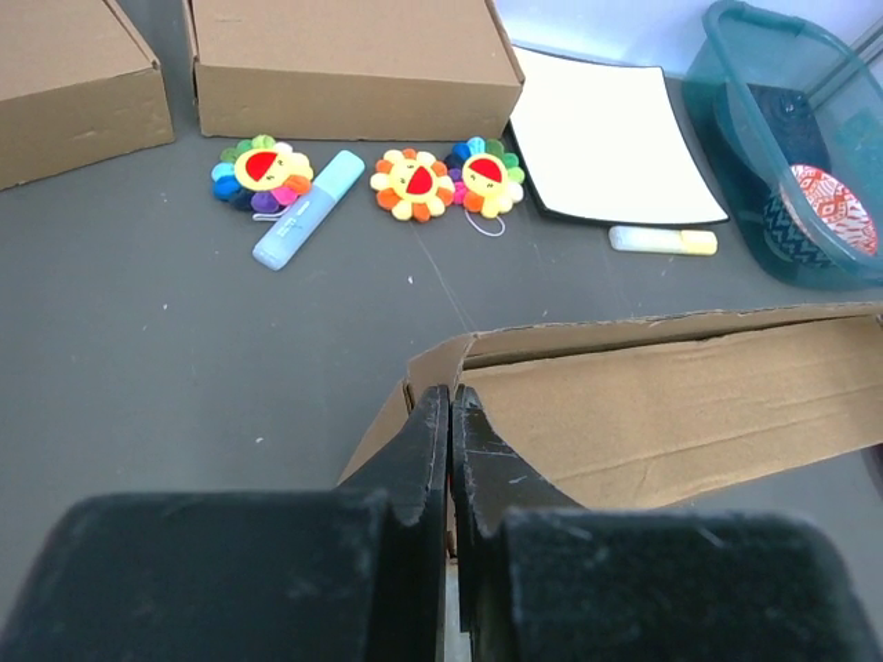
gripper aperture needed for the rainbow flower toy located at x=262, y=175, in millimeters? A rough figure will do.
67 mm
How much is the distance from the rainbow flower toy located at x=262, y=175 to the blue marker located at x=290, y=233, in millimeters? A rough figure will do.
49 mm
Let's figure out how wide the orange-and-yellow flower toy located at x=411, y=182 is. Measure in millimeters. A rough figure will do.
67 mm
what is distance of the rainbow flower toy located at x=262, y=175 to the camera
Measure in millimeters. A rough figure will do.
386 mm
